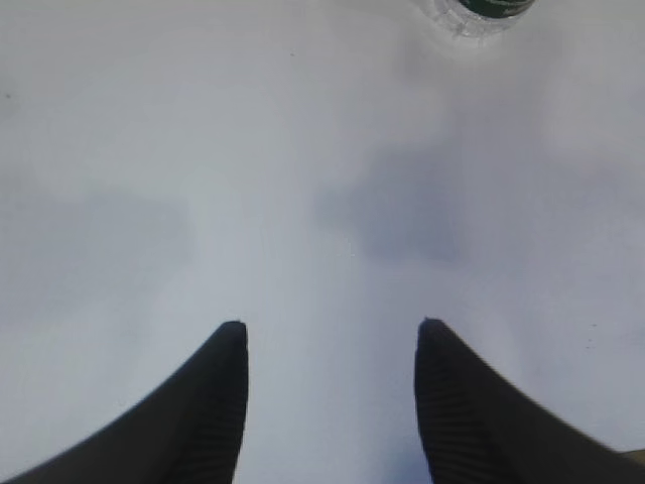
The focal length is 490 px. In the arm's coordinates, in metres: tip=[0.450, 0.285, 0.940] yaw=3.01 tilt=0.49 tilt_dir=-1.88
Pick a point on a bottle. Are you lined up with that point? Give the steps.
Bottle: pixel (476, 19)
Where the gripper would land: (301, 312)
Offset right in the image ~ 0.097 m
Offset up in the image ~ 0.168 m
Image right, in the arm's axes = (cos(yaw), sin(yaw)) = (cos(3.01), sin(3.01)) = (-0.991, 0.131)
Image up, in the arm's axes = (-sin(yaw), cos(yaw)) = (-0.131, -0.991)
Move = offset right * image right + offset up * image up = 0.097 * (-0.991, 0.131) + 0.168 * (-0.131, -0.991) = (-0.118, -0.154) m
Target = tip + move = (0.450, 0.285) + (-0.118, -0.154) = (0.332, 0.131) m
Distance to move = sqrt((-0.118)**2 + (-0.154)**2) = 0.194 m
Lined up (within 0.02 m)? 0.194 >= 0.02, so no
